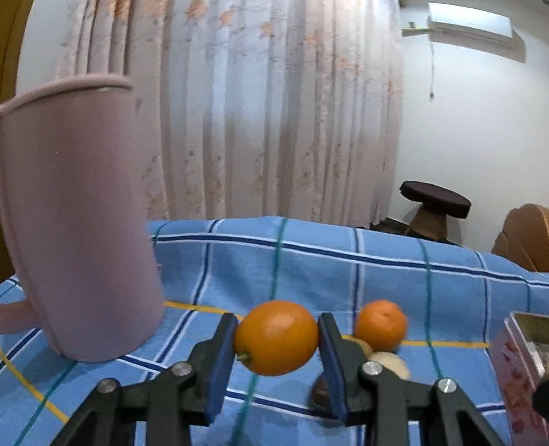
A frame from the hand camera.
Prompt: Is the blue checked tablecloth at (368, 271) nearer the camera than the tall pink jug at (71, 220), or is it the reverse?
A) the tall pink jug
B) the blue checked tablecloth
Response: A

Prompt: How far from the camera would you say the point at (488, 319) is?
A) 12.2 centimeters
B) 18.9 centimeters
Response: B

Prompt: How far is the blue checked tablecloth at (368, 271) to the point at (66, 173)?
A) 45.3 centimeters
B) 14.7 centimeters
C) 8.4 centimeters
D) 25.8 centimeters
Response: D

